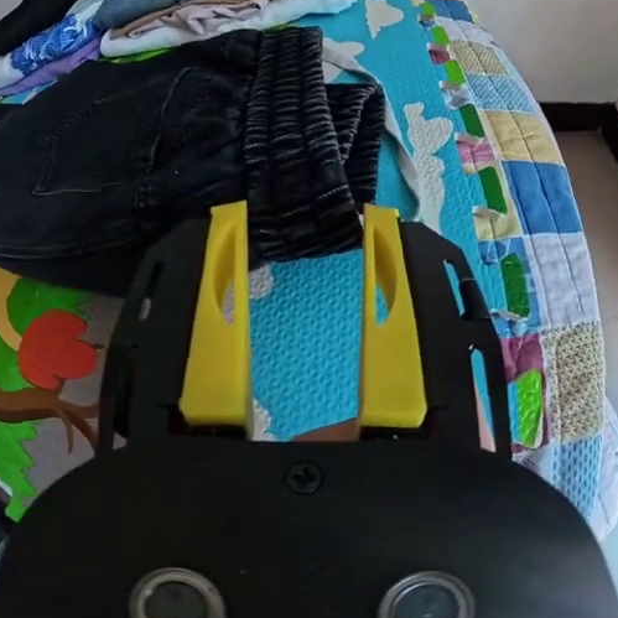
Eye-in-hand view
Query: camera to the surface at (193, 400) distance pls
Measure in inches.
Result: 2.7
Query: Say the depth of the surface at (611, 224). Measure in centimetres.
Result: 111.1
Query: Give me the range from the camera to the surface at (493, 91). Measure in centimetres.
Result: 38.7
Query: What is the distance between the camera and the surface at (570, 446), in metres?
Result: 0.234
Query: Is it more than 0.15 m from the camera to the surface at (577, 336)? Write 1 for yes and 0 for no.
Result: 1
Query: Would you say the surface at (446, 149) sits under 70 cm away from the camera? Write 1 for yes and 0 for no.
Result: 1
